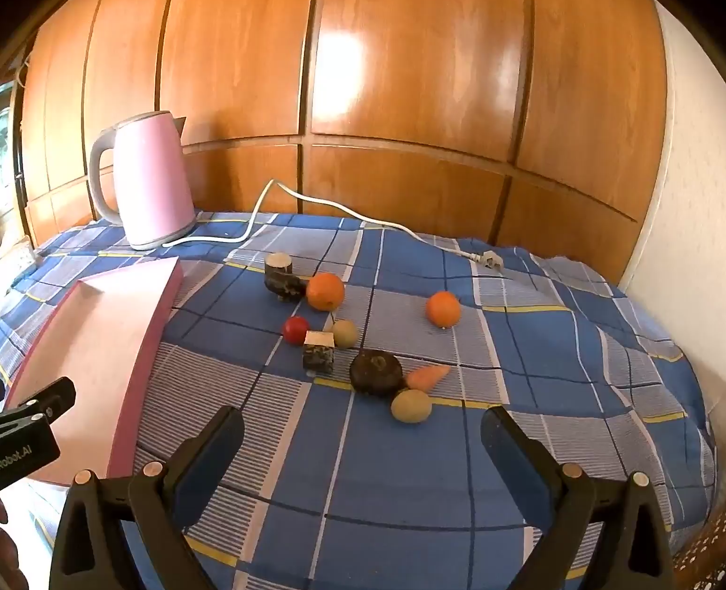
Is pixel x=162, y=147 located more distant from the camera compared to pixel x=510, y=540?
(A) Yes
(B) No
(A) Yes
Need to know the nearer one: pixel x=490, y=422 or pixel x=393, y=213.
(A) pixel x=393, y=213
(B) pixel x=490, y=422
(B) pixel x=490, y=422
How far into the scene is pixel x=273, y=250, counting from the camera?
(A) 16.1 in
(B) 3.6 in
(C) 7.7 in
(A) 16.1 in
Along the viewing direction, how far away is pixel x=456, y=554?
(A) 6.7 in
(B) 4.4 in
(B) 4.4 in
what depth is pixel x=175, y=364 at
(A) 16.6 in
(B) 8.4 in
(B) 8.4 in
